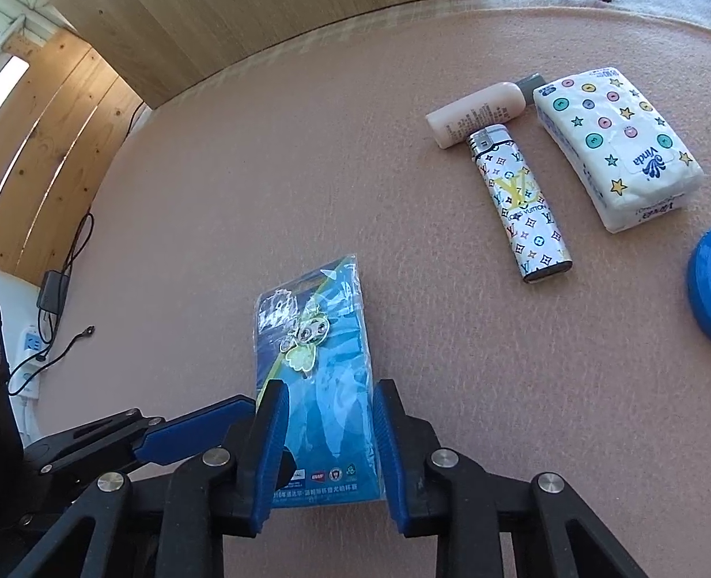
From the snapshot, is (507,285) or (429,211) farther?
(429,211)

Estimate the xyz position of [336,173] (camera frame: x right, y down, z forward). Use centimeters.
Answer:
(-1.1, -7.1, 21.2)

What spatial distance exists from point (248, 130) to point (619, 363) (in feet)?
1.042

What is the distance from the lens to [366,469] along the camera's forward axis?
113 millimetres

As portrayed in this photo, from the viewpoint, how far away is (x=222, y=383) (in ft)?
0.654

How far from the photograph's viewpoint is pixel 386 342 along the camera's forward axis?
6.28 inches

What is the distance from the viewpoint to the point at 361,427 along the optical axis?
0.400 feet

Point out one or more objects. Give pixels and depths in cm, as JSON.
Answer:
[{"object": "patterned lighter", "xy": [520, 210], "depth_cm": 13.8}, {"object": "tissue pack", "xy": [615, 147], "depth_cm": 10.6}, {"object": "packet", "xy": [321, 377], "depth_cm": 13.7}, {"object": "cream tube", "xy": [477, 115], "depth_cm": 15.8}]

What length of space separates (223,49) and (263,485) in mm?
479

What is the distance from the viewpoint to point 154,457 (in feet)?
0.413

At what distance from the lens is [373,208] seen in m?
0.189

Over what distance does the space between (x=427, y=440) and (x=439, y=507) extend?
0.072ft

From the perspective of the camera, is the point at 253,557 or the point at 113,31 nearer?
the point at 253,557

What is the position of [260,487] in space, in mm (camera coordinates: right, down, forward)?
(-21, 44, 69)

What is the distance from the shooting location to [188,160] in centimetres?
33.1

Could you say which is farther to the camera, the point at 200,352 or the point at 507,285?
the point at 200,352

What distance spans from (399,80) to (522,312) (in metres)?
0.178

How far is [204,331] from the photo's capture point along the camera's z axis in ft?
0.730
